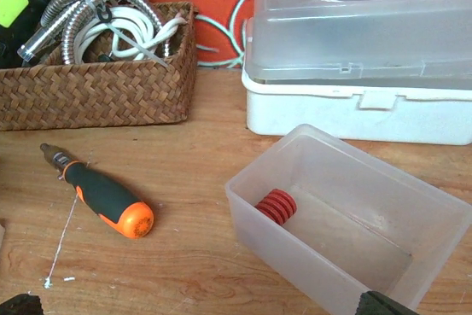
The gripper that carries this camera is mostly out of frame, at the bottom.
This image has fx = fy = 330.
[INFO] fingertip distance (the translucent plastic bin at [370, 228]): 26.0cm
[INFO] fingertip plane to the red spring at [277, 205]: 18.6cm
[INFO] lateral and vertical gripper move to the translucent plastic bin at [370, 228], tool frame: right 15.5cm / down 9.1cm
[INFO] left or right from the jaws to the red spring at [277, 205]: right
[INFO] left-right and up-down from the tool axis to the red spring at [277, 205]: right 6.7cm / down 6.7cm
